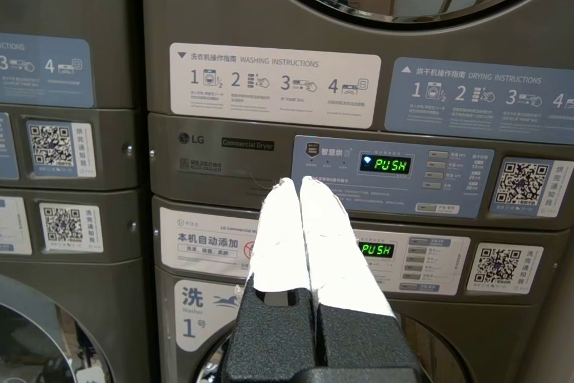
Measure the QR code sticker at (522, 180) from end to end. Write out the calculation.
True size ≈ 6.2 cm
Edge pixels: (520, 204), (524, 163)
Size in pixels = √((524 − 520)² + (204 − 163)²) = 41 px
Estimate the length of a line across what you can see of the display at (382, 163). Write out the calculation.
True size ≈ 6.9 cm
Edge pixels: (361, 162), (409, 166)
Size in pixels = √((409 − 361)² + (166 − 162)²) = 48 px
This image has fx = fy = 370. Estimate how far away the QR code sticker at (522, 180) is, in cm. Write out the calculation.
Depth = focal length × true size / size in pixels = 370 × 6.2 / 41 = 56.0 cm
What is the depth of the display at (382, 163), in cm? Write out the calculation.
Depth = focal length × true size / size in pixels = 370 × 6.9 / 48 = 53.2 cm
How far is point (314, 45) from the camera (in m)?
0.480
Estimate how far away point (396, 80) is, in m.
0.487
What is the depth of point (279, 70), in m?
0.496
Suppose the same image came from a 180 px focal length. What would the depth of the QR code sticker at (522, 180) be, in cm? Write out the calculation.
Depth = focal length × true size / size in pixels = 180 × 6.2 / 41 = 27.2 cm
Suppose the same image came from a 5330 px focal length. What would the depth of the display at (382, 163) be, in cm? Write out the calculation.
Depth = focal length × true size / size in pixels = 5330 × 6.9 / 48 = 766.2 cm
